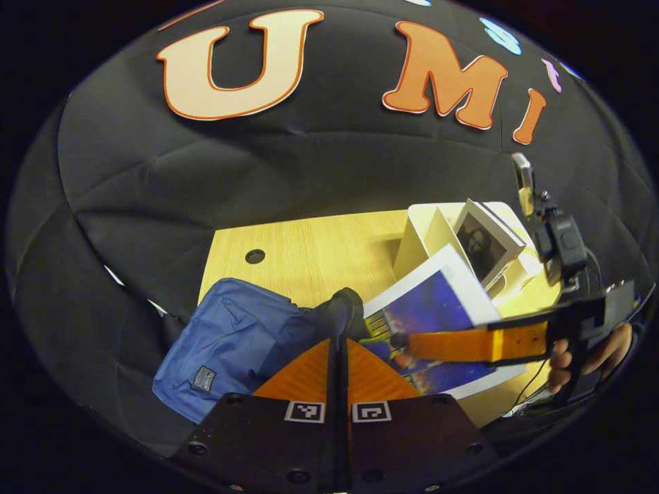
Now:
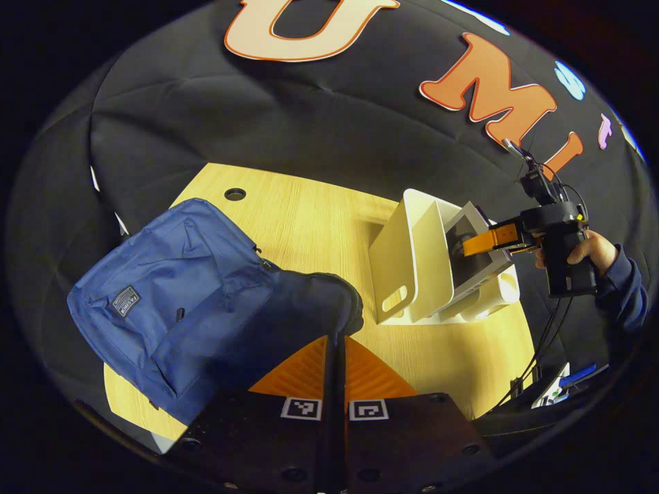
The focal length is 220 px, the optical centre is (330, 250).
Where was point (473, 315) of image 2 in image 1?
[507, 295]
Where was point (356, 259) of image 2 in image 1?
[384, 279]
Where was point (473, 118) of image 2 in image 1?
[441, 113]
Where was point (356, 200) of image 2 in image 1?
[365, 223]
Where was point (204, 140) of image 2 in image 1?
[202, 211]
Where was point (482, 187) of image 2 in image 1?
[473, 171]
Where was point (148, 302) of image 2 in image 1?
[223, 374]
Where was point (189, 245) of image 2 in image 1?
[235, 319]
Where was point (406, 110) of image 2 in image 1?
[379, 128]
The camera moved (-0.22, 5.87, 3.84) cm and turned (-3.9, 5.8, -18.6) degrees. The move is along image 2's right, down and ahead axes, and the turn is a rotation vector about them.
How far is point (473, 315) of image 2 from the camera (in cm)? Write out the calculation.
Same point in image 1: (507, 295)
Lens distortion: too large to triangulate
Depth ~ 46.2 cm
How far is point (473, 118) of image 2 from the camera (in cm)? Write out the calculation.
Same point in image 1: (441, 113)
Lens distortion: too large to triangulate
Depth ~ 36.4 cm
